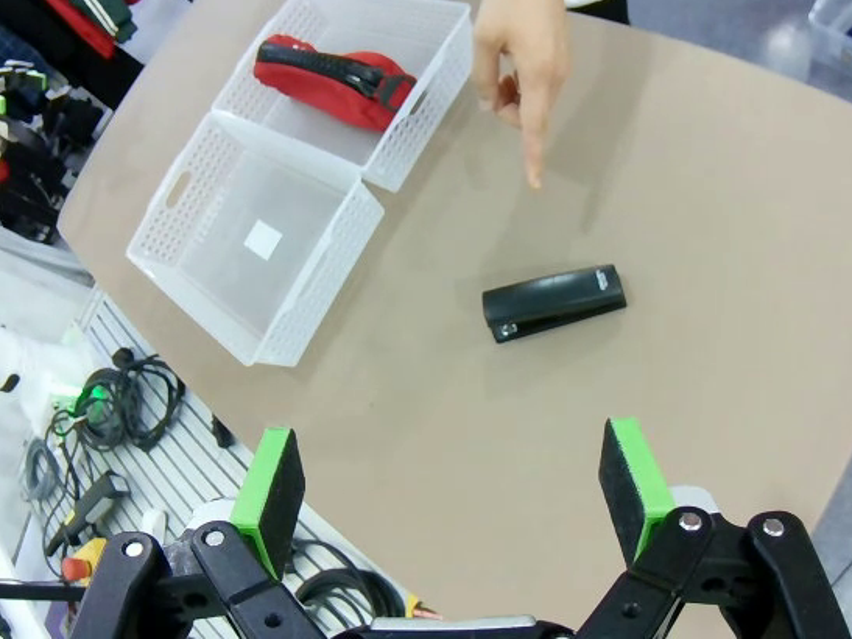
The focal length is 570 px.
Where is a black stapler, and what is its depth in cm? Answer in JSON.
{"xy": [538, 304], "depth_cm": 45.1}
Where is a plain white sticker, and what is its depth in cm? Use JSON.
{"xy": [264, 237], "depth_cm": 65.0}
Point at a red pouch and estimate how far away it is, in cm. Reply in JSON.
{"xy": [360, 86], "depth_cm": 55.4}
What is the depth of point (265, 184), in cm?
67.8
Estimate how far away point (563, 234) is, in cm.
50.7
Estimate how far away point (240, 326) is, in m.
0.616
